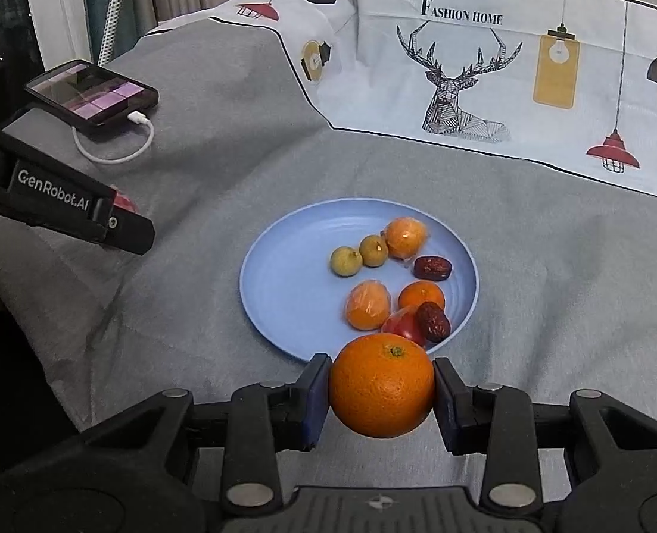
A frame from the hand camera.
camera depth of the surface at (170, 240) = 423 millimetres
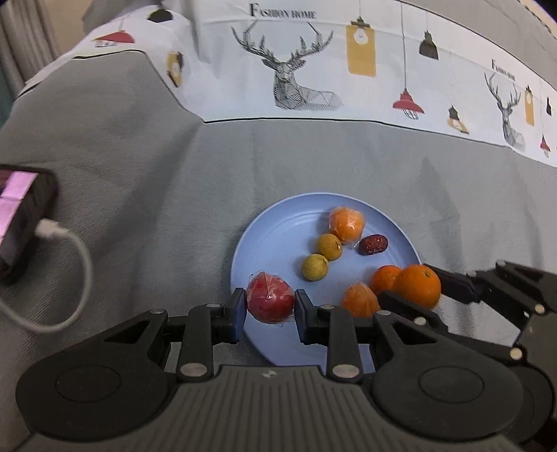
camera depth of the surface at (330, 16) = 361 millimetres
